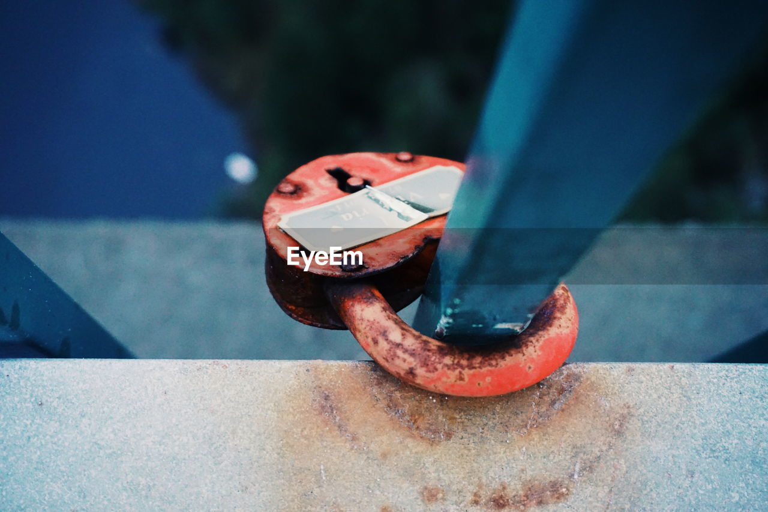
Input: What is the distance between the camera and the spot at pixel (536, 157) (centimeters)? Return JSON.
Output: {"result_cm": 14.9}
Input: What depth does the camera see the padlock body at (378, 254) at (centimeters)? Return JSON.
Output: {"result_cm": 22.4}
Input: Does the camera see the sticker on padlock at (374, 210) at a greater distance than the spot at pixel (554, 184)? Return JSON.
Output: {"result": true}
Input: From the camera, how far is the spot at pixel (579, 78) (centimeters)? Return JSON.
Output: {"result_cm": 13.7}
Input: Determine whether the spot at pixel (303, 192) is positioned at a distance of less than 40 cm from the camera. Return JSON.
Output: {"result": true}
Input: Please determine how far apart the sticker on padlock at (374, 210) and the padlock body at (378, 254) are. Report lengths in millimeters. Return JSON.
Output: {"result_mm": 20}
